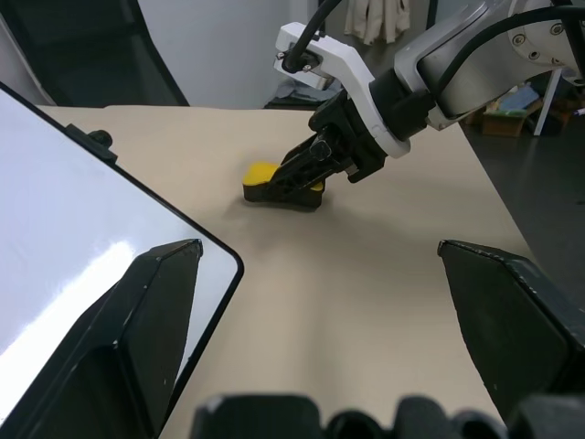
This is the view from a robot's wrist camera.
I want to know how far point <71, 176> is from the camera.
That's 19.8 cm.
Give the 3D distance separating point <349, 150> and point <71, 176>.
It's about 18.5 cm.
Point <428, 93> is how far from point <186, 254>?
Around 20.7 cm.
Who's farther from the camera here, point <72, 242> or point <197, 245>?
That's point <72, 242>.
